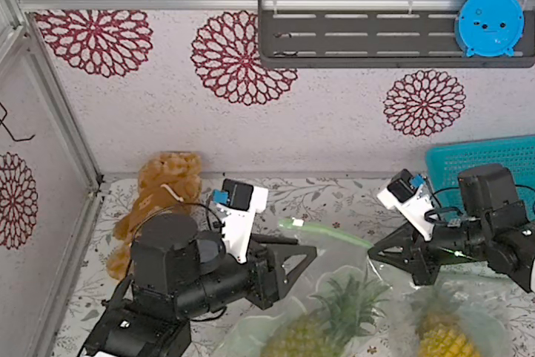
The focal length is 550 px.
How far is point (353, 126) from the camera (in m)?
1.188
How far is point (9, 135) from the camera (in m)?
0.886
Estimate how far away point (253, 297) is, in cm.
65.4
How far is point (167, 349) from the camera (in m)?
0.546
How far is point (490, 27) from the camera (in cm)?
90.8
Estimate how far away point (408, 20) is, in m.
0.964
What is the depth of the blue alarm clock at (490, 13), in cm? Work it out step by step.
Edge pixels: (457, 13), (524, 13)
Real span ≈ 10.8 cm
Span in the image = 524 - 457 = 67 px
Distance from the camera = focal length · real span / span in the image = 550 · 10.8 / 67 = 88.7 cm
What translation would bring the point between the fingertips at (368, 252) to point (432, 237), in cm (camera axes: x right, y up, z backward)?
7.9, 2.3, 7.4
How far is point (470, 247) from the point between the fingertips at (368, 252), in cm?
15.3
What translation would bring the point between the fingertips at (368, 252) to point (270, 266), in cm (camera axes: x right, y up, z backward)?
-12.5, -0.9, 16.0
